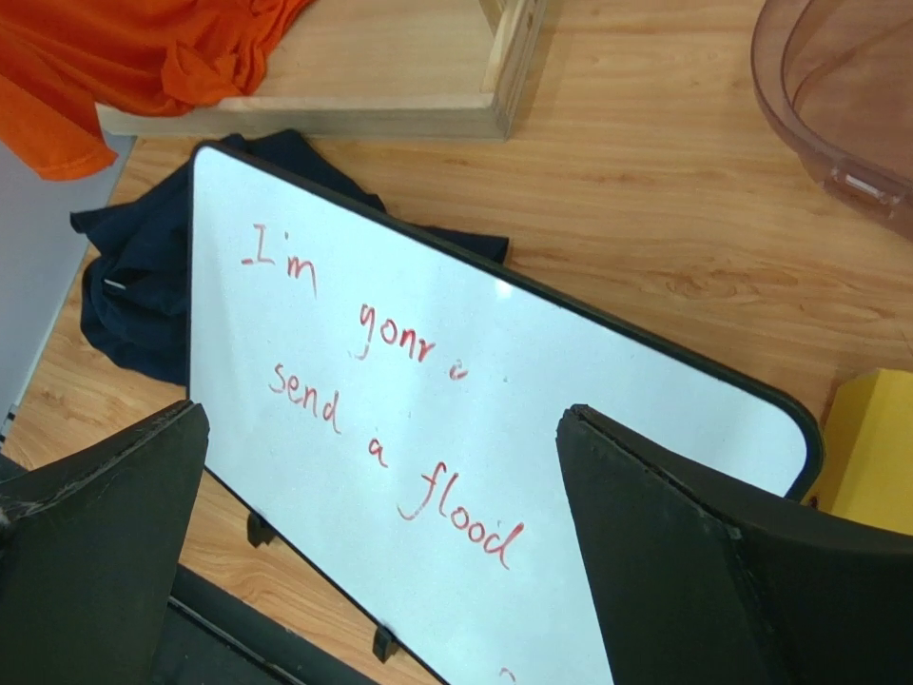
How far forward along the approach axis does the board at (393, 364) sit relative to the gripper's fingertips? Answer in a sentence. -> I'd say 0.144 meters.
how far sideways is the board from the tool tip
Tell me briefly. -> 0.009 meters right or so.
